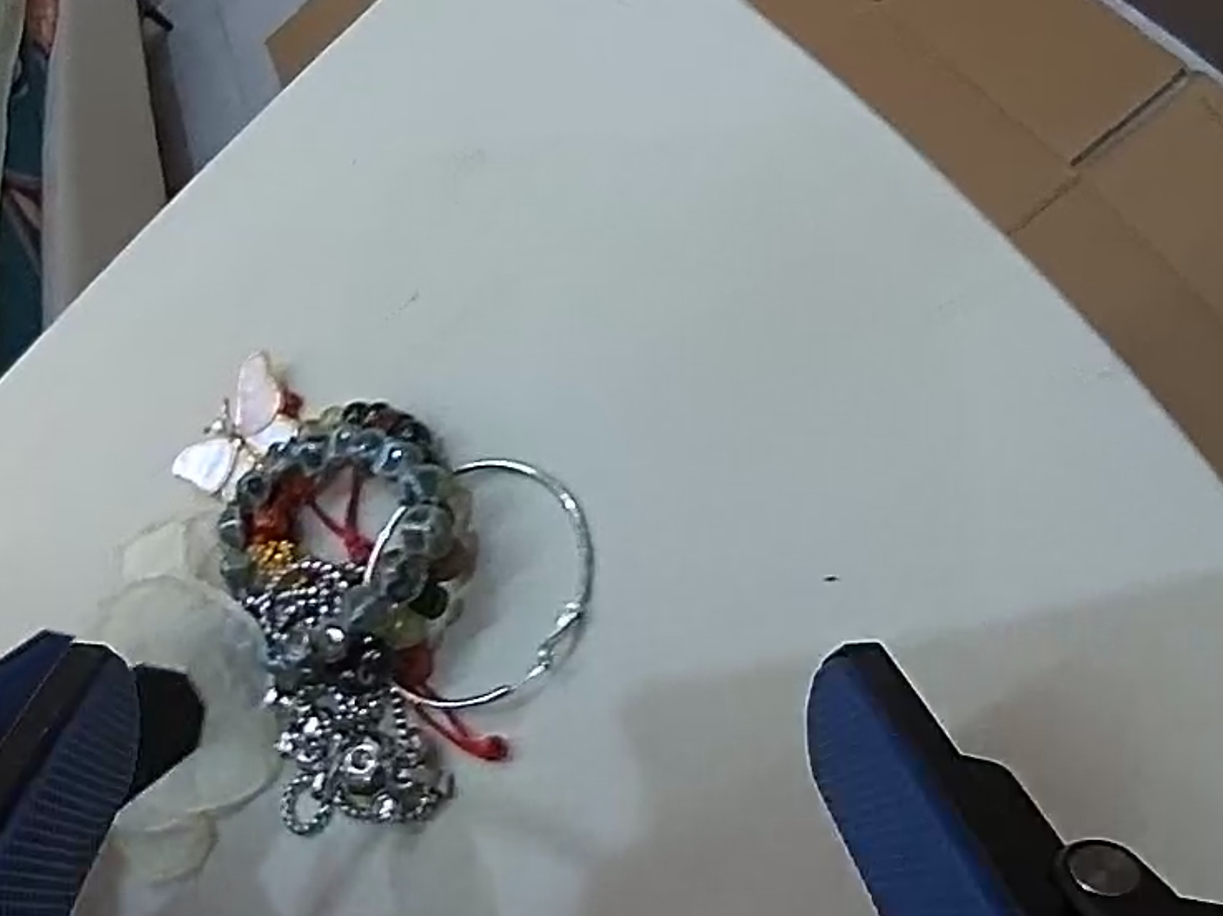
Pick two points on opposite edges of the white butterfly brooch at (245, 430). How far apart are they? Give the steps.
Physical size ≈ 3.6 cm
Opposite edges: (202, 491), (282, 379)
Size in pixels = sqrt((282 - 202)^2 + (491 - 379)^2) = 138 px
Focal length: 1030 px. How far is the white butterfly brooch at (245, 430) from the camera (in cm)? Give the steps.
Depth = focal length * physical size / size in pixels = 1030 * 3.6 / 138 = 26.9 cm
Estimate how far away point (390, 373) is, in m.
0.236
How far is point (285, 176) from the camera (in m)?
0.303
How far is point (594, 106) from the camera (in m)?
0.232
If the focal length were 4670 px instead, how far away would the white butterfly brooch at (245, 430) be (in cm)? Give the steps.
Depth = focal length * physical size / size in pixels = 4670 * 3.6 / 138 = 121.8 cm
